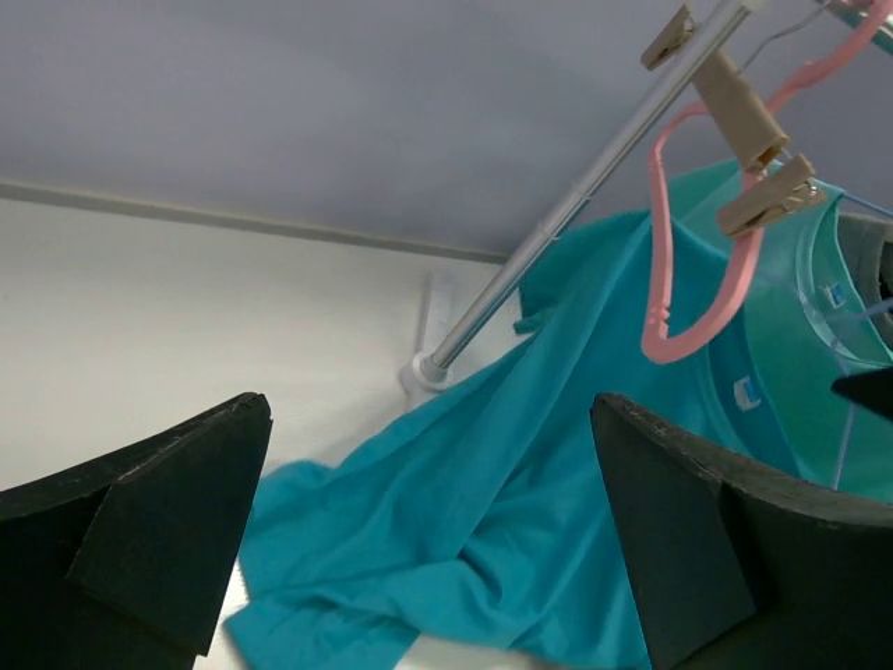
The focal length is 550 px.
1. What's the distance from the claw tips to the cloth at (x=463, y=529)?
Around 38.0 centimetres, I'd say.
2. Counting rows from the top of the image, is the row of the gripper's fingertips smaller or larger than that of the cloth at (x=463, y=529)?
The row number is smaller for the gripper's fingertips.
